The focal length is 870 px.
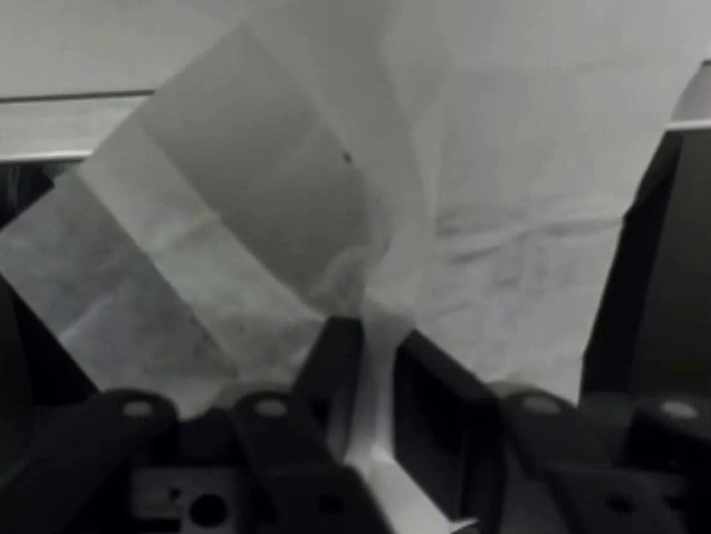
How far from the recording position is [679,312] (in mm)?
279

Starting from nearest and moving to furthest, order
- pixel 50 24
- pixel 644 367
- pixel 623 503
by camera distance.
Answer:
pixel 623 503 < pixel 50 24 < pixel 644 367

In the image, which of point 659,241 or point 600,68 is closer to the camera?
point 600,68

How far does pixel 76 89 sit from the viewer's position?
0.223 m

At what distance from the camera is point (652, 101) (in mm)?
226

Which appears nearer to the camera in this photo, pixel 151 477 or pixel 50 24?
pixel 151 477

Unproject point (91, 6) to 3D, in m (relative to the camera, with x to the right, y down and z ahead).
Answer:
(-0.066, -0.066, 0.212)

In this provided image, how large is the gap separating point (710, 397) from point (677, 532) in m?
0.212

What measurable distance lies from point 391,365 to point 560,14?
10.5cm

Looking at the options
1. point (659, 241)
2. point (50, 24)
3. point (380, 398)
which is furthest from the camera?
point (659, 241)

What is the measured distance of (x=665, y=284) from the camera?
10.75 inches

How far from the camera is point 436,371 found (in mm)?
146

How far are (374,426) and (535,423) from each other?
0.049 metres

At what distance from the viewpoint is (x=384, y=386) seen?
0.542 feet

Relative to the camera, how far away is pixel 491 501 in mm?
128

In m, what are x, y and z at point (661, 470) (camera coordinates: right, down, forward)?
(0.042, 0.029, 0.133)

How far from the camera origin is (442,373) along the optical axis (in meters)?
0.145

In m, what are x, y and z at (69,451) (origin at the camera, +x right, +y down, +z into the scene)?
(-0.037, 0.024, 0.109)

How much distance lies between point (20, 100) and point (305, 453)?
0.154 metres

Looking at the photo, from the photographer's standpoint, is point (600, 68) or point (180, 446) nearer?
point (180, 446)

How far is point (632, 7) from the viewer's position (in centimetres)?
22.5
